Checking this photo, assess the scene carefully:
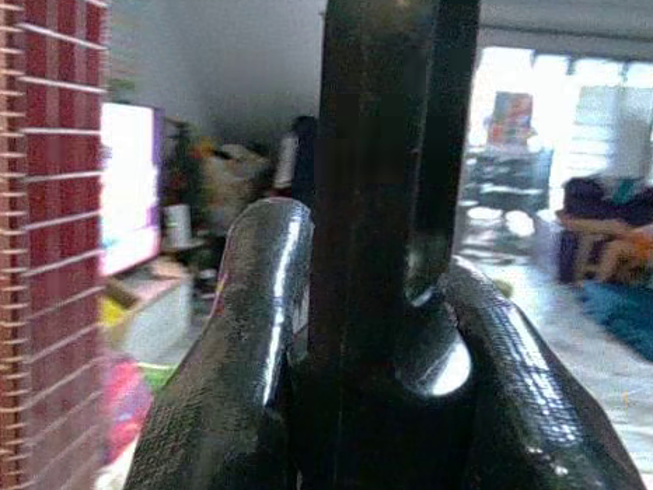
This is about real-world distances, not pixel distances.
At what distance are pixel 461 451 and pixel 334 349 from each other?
0.73 inches

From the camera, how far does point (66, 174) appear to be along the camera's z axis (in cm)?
66.0

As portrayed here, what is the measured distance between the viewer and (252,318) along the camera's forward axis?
67 millimetres

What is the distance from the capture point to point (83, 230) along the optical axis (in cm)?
70.5

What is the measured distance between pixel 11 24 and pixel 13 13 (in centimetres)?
1.1

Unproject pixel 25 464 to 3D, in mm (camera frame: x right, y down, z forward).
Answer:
(-345, 252, 641)

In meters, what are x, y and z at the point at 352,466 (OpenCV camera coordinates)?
(0.003, 0.024, 0.062)

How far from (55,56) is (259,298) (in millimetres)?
652

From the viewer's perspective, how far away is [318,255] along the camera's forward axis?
61mm

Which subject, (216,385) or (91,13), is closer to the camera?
(216,385)

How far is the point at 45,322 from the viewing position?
2.118ft

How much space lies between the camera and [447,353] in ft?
0.213

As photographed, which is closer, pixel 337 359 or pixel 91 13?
pixel 337 359

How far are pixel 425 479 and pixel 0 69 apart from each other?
2.053 feet

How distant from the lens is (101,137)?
72.1cm

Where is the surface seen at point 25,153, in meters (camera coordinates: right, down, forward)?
(-0.315, -0.096, 0.587)

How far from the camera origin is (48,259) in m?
0.639

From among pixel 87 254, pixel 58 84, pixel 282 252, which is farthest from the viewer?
pixel 87 254

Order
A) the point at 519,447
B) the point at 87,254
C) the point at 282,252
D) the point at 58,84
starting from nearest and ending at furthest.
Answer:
the point at 519,447 → the point at 282,252 → the point at 58,84 → the point at 87,254

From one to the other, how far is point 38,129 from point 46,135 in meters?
0.014

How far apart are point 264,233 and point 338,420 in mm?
35

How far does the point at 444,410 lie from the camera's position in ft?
0.198
